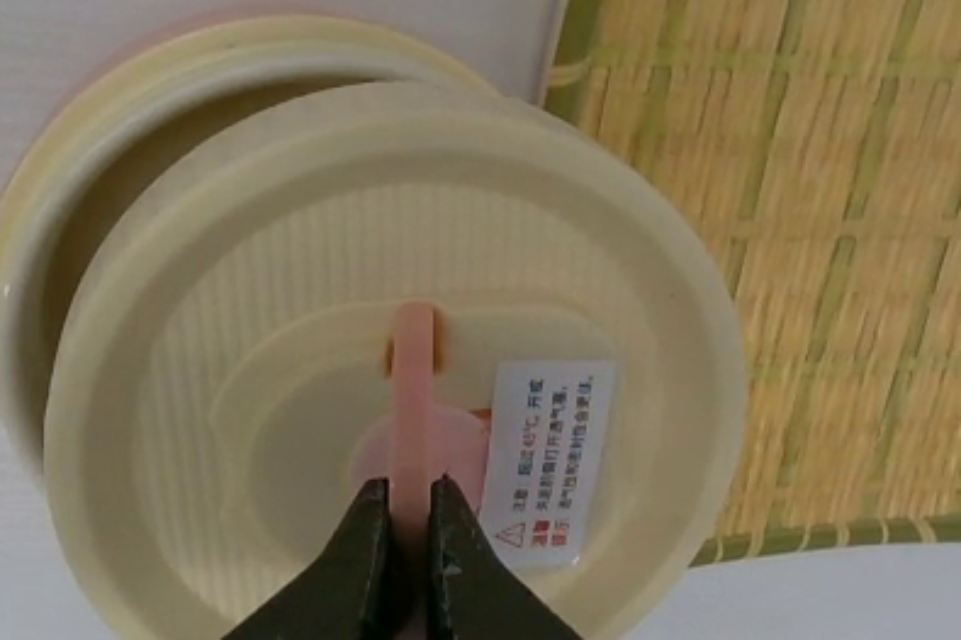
Q: will need to grip the small white label at (x=548, y=405), how wide is it
A: Maybe 0.7 inches.
Q: Depth of the lid at (x=220, y=393) from the viewer?
A: Depth: 5.7 inches.
Q: How far does the small white label at (x=548, y=405) sit from the lid at (x=220, y=393)?
A: 2.0 inches or so.
